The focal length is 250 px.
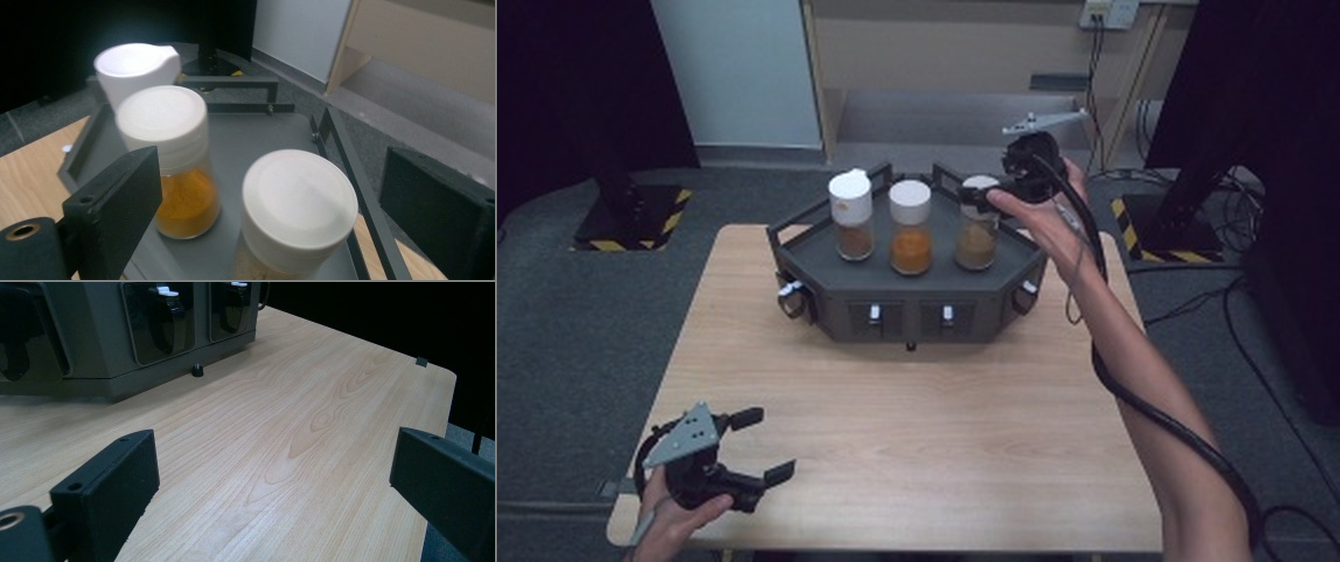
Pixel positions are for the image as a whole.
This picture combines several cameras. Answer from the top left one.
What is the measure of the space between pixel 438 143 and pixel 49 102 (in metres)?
2.33

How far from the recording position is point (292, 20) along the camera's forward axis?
1646 mm

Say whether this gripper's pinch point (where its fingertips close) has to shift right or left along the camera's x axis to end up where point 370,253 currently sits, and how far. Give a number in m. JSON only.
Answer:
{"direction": "right", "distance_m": 0.177}

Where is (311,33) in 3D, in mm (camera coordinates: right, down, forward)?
(406, -678, 1605)

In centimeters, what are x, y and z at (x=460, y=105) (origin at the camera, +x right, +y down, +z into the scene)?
(151.9, -24.7, 179.4)

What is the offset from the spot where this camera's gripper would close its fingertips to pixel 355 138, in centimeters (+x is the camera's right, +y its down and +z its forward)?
(64.9, -1.9, 142.6)

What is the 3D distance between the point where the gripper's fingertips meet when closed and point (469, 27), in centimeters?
141.8

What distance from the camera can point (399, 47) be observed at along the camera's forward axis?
129.3cm

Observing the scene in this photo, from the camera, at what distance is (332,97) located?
181.0 centimetres

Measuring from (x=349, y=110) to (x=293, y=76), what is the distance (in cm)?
47.5

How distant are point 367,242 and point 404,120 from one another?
5.120 ft

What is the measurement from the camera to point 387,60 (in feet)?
4.51

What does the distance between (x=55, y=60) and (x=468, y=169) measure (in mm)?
2376

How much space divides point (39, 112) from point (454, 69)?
84.75 inches

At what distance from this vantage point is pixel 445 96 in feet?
6.11

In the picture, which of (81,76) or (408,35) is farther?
(81,76)

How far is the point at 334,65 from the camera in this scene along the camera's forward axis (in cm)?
163.2

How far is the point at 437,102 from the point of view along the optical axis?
1.81 meters

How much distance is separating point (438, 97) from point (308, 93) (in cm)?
95.8

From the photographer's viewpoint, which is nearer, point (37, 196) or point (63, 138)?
point (37, 196)

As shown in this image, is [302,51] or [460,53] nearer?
[460,53]

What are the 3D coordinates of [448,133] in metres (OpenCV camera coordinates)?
(1.274, -0.042, 1.591)

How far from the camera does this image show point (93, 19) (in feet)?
4.67

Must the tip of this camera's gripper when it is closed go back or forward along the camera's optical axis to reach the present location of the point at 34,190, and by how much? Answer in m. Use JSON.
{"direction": "forward", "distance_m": 0.324}

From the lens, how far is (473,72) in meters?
1.14

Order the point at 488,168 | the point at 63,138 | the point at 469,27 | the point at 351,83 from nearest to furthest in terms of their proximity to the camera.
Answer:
the point at 63,138 < the point at 469,27 < the point at 488,168 < the point at 351,83

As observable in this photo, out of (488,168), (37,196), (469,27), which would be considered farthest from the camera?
(488,168)
